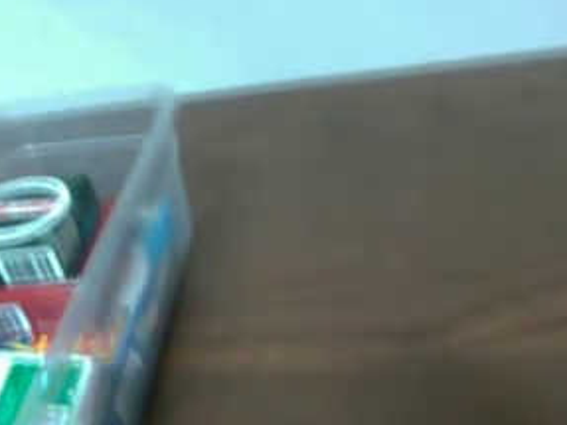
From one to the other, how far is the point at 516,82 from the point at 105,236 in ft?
1.363

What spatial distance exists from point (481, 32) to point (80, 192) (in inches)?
15.61

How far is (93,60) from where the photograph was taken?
1.938 ft

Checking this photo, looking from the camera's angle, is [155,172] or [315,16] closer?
[155,172]

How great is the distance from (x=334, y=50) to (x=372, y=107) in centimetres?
6.8

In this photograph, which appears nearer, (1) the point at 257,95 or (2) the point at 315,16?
(2) the point at 315,16

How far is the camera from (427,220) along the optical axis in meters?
0.417

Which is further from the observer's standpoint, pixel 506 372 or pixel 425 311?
pixel 425 311

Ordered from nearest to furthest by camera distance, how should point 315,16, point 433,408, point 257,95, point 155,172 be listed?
point 433,408 → point 155,172 → point 315,16 → point 257,95

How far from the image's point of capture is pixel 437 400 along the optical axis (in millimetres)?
304

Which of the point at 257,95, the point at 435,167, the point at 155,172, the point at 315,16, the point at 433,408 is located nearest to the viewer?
the point at 433,408

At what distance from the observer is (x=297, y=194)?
461 millimetres

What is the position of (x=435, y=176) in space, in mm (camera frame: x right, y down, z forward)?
(107, -25, 456)

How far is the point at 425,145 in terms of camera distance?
493 millimetres

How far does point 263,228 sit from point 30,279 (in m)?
0.175

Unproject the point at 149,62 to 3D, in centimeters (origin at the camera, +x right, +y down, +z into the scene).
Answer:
(-12.5, -13.9, 59.1)

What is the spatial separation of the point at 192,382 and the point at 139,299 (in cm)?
5.1

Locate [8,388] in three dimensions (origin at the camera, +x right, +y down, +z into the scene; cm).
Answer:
(-11.2, 7.2, 25.8)

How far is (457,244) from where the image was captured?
39.4 centimetres

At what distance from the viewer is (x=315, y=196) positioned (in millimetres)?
457

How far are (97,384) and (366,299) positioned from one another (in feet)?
0.531

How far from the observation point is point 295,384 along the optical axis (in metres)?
0.322

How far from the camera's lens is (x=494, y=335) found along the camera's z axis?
0.331m
